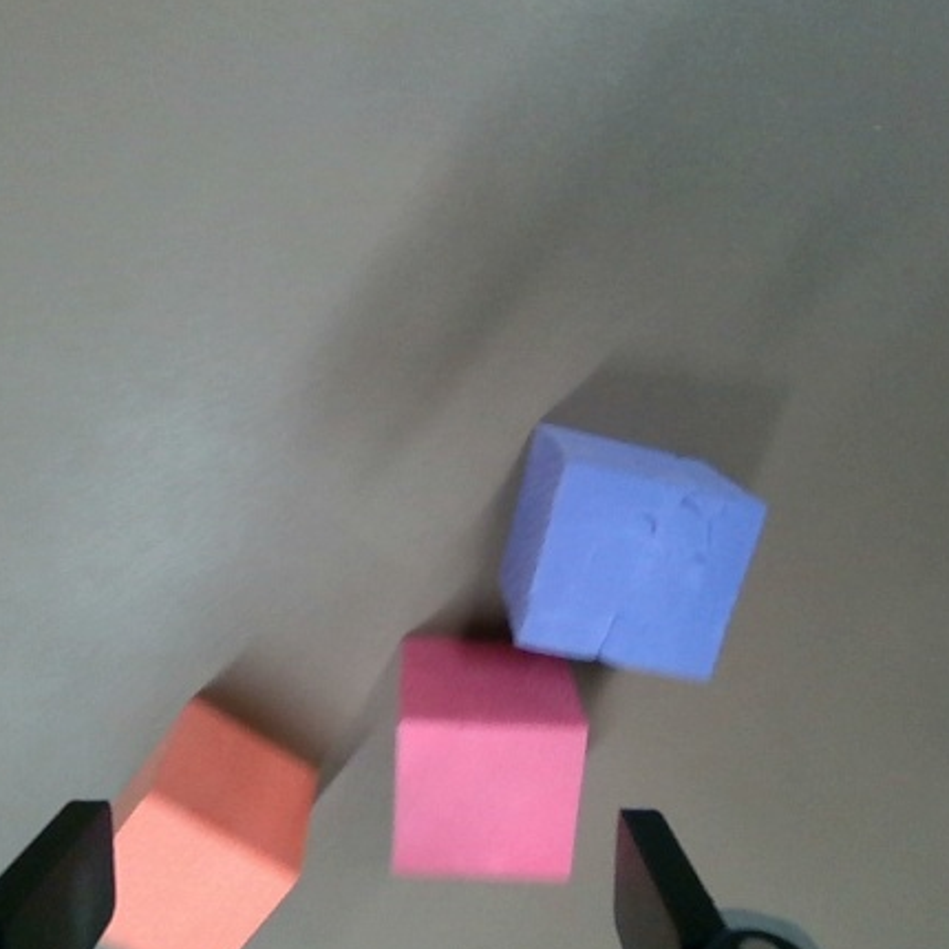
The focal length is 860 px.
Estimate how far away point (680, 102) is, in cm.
27.0
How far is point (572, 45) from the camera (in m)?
0.265
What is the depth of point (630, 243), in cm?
28.3
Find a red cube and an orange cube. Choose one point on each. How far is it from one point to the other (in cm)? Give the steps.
Red cube: at (488, 755), depth ≈ 27.4 cm
Orange cube: at (212, 839), depth ≈ 28.0 cm
Difference in the image plane ≈ 9.5 cm
Depth difference = 28.0 - 27.4 = 0.6 cm
Straight-line distance = sqrt(difference in the image plane^2 + depth difference^2) = sqrt(9.5^2 + 0.6^2) = 9.5 cm
